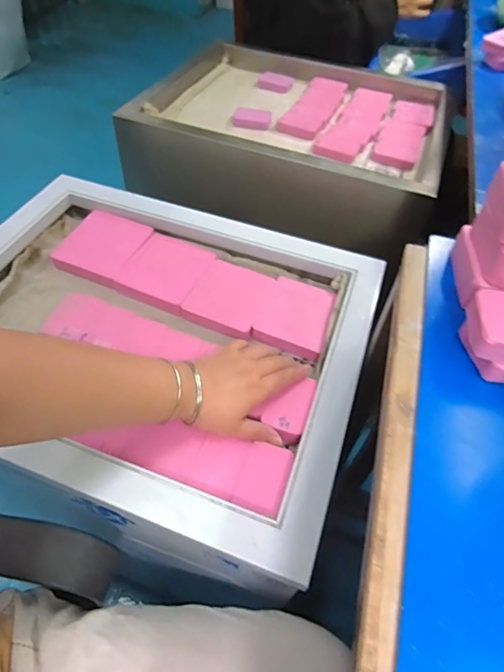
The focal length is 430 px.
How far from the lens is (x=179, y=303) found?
0.541 metres

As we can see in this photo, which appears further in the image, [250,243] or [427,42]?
[427,42]

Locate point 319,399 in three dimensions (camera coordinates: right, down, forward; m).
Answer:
(0.070, 0.065, 0.450)

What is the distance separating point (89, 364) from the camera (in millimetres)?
323

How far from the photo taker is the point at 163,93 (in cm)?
75.6

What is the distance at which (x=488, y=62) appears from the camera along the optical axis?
66.0 centimetres

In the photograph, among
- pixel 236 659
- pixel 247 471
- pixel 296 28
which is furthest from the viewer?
pixel 296 28

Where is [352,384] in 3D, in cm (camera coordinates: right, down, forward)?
(10.5, 5.1, 45.7)

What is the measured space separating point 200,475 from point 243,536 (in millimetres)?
78

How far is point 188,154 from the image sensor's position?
28.44 inches

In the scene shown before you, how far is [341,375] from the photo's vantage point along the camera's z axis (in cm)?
46.4

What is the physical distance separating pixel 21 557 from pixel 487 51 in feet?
2.828

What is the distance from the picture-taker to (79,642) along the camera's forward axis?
0.347 m

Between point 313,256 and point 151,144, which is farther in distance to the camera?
point 151,144

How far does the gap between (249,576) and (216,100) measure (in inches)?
30.41

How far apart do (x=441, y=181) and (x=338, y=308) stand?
25.3 cm

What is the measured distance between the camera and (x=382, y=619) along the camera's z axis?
0.200 meters

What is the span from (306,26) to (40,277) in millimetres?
752

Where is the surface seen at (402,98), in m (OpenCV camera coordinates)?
(0.286, -0.451, 0.821)

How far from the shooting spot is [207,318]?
0.537 m

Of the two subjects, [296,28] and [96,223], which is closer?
[96,223]

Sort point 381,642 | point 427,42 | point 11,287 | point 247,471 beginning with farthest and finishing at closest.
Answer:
point 427,42 → point 11,287 → point 247,471 → point 381,642

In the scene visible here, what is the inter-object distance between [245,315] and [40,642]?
1.202ft
